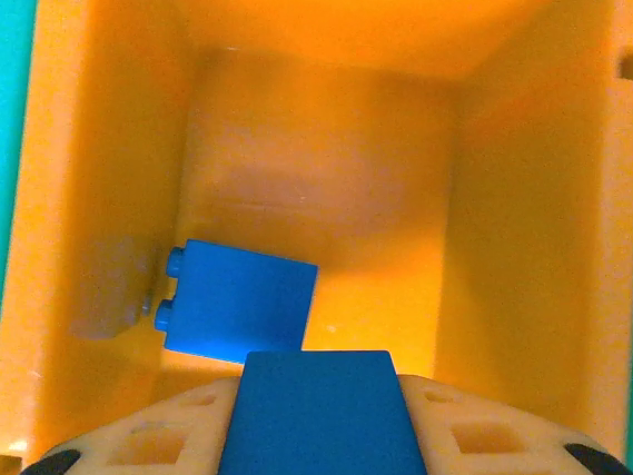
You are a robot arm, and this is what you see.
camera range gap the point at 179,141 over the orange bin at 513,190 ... 2 centimeters
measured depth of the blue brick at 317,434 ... 7 centimeters
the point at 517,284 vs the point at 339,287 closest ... The point at 517,284
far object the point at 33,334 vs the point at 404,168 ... The point at 404,168
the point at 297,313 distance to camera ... 12 centimeters
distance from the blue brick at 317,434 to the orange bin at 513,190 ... 9 centimeters
